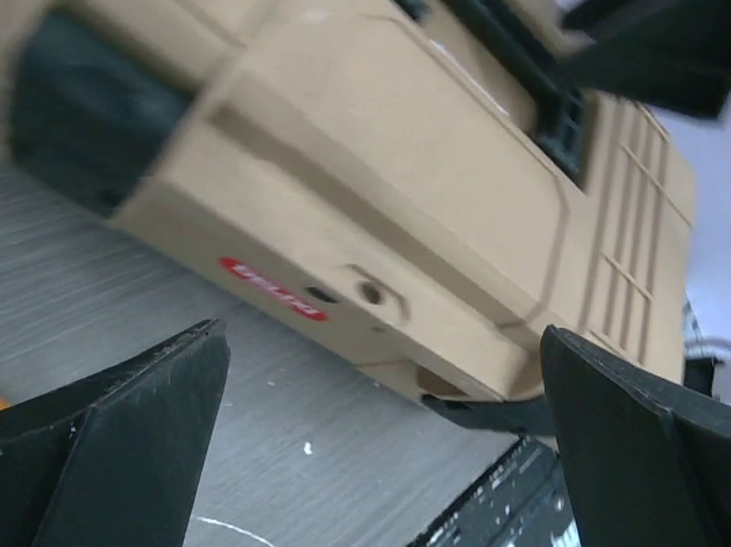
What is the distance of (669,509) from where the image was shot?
0.261 ft

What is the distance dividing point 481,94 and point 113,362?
27.0 cm

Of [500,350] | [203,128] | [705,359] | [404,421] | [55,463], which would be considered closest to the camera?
[55,463]

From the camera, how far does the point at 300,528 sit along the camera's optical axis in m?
0.386

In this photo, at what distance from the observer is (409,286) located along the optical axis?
248 mm

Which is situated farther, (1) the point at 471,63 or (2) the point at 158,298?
(2) the point at 158,298

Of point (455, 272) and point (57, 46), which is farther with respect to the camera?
point (455, 272)

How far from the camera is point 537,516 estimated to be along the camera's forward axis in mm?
520

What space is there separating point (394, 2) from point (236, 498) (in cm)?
31.9

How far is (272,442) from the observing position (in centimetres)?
38.7

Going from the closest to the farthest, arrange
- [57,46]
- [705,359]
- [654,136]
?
[57,46] → [654,136] → [705,359]

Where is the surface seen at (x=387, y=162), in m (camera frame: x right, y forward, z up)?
(0.009, 0.221, 0.046)

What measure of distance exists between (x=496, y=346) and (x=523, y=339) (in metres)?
0.015

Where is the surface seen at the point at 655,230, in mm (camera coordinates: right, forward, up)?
(185, 331, 27)

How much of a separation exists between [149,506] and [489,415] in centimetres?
23.6

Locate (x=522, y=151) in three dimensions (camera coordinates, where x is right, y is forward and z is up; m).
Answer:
(0.080, 0.269, 0.062)

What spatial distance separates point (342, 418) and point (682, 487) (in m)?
0.363

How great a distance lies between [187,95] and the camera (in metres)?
0.188

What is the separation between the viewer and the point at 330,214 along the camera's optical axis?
0.229 m

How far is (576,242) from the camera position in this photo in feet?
0.918

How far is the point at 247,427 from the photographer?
1.244 ft

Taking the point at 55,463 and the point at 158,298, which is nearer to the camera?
the point at 55,463

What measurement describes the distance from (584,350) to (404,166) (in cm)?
12.8
